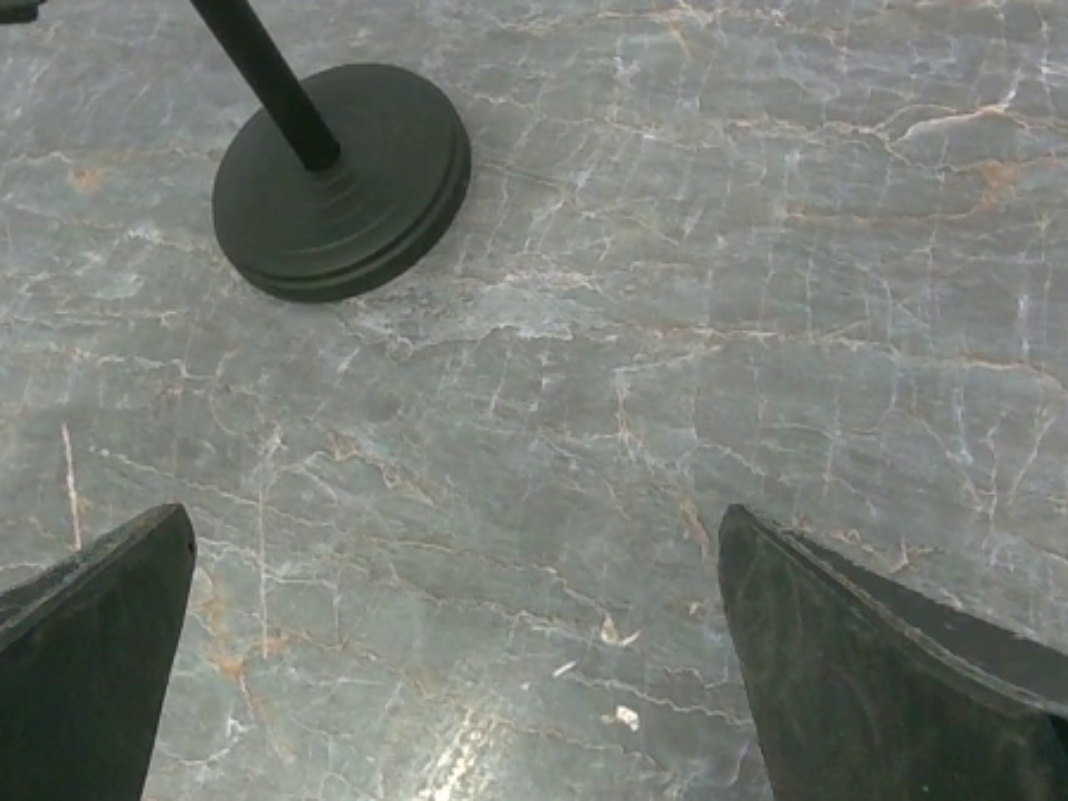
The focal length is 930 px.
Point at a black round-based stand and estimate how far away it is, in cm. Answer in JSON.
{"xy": [324, 234], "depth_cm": 36.2}
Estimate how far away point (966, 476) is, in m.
0.270
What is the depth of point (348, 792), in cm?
28.6
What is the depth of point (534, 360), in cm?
33.0
